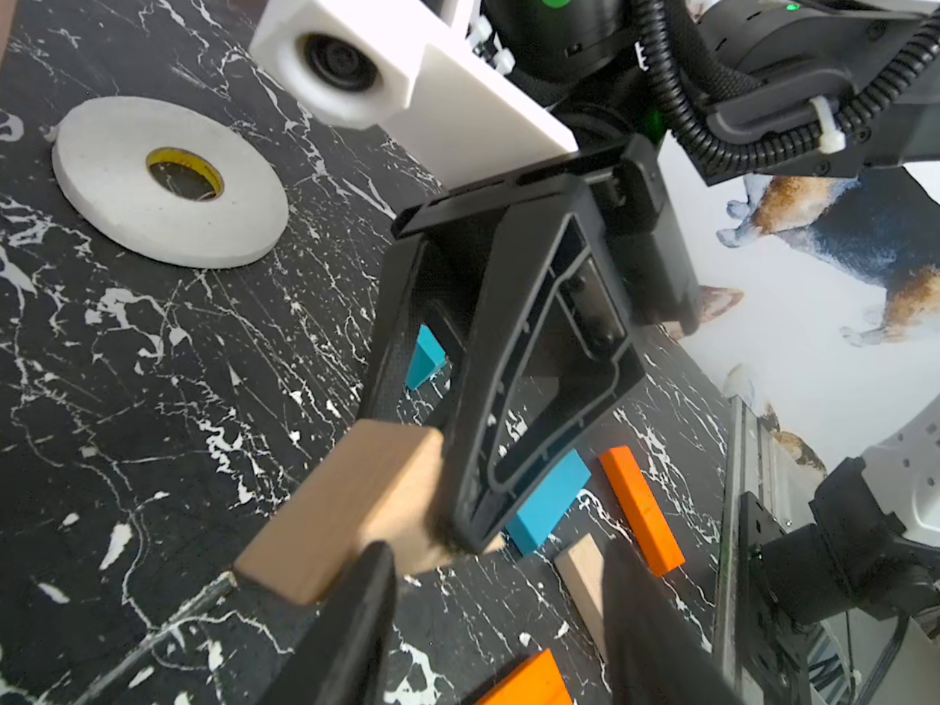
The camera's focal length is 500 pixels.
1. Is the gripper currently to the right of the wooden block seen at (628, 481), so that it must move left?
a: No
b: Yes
a: No
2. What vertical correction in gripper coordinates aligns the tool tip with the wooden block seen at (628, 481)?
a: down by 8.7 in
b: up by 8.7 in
a: down by 8.7 in
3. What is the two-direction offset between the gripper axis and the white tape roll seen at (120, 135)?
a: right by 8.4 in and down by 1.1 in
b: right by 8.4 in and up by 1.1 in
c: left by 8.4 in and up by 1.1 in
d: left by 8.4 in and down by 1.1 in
c: left by 8.4 in and up by 1.1 in
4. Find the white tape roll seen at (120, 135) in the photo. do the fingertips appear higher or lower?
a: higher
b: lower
b: lower
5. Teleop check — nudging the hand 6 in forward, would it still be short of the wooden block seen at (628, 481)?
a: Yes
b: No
a: Yes
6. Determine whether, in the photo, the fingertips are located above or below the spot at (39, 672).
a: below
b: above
b: above
